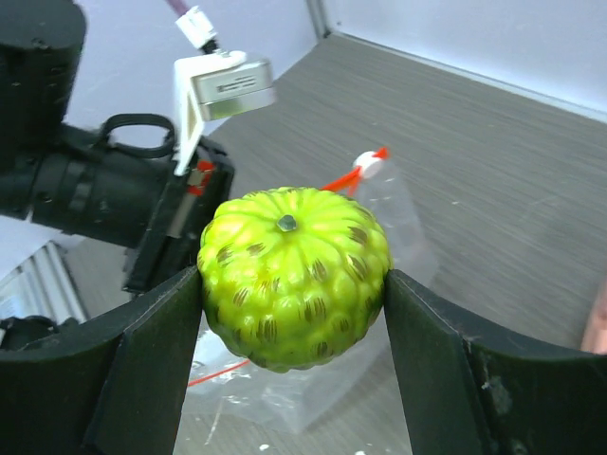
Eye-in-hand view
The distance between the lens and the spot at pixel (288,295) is 11.9 centimetres.
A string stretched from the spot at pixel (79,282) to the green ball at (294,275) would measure 64.9 centimetres.
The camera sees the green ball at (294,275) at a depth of 12.1 centimetres.
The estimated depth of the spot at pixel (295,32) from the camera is 81.1 centimetres.
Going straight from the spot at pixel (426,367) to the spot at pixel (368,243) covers 4.8 centimetres.
